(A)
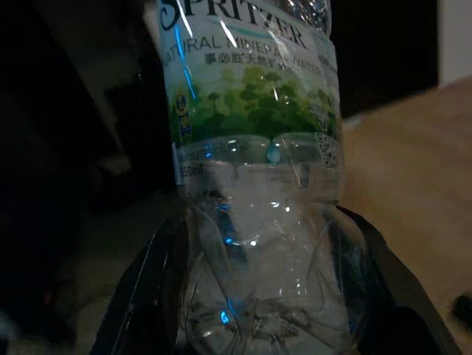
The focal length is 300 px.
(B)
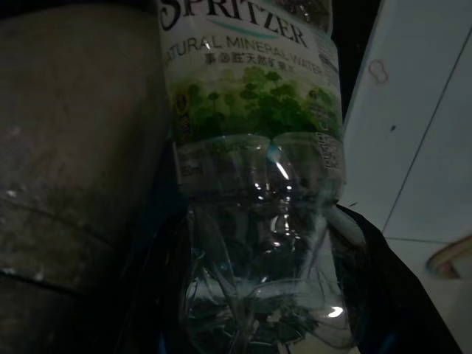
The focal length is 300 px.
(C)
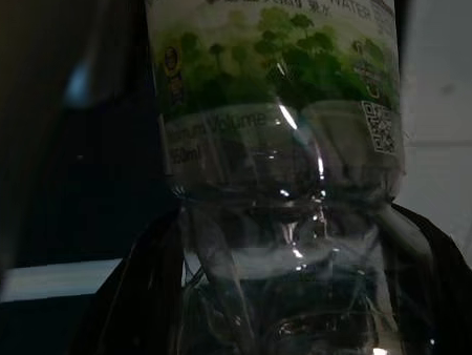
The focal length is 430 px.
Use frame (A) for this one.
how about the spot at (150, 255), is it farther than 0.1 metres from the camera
nope
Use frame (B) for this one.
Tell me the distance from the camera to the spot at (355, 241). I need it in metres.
Depth: 0.084 metres.
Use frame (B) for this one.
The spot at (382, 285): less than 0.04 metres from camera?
nope
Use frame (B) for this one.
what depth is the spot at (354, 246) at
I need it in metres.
That's 0.084 metres.
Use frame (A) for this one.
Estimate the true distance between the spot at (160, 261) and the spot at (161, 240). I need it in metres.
Roughly 0.007 metres.
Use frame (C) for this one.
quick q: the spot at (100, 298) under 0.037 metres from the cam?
nope
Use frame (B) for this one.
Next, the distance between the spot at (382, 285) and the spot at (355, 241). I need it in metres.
approx 0.013 metres
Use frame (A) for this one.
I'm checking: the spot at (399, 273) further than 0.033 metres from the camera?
yep
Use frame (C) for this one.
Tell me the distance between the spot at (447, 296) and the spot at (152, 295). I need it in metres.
My estimate is 0.054 metres.
